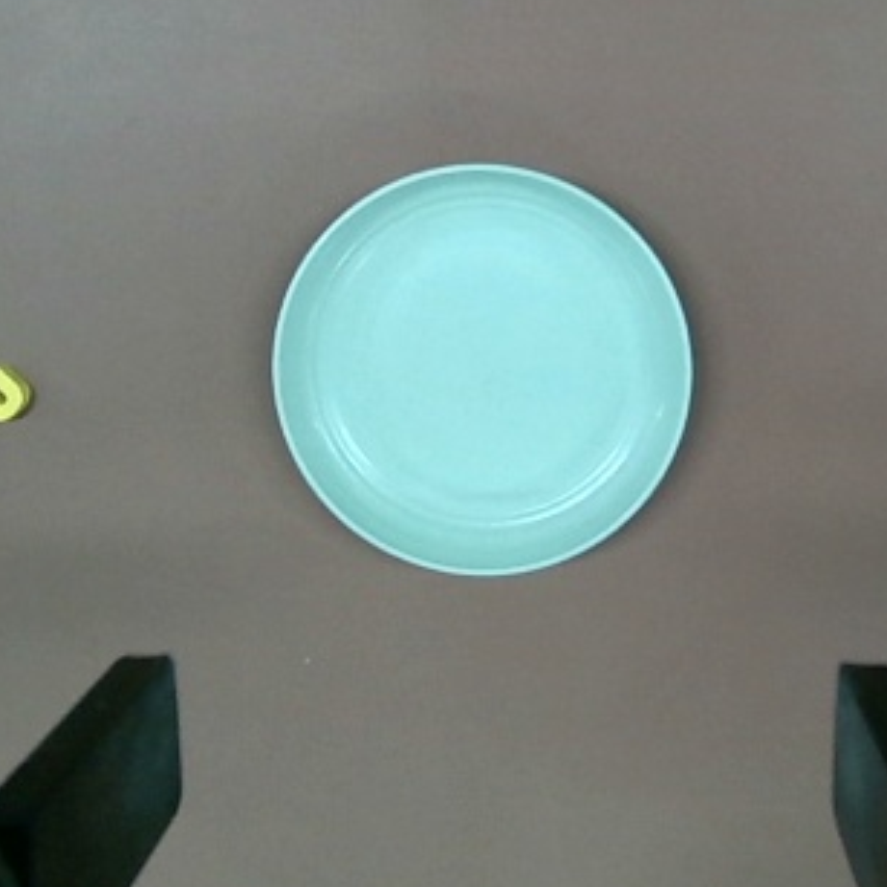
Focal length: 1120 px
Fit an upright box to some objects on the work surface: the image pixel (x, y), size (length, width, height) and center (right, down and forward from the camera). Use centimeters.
turquoise plate: [478, 368], [19.5, 19.5, 2.0], [1.9, -3.6, 55.0] cm

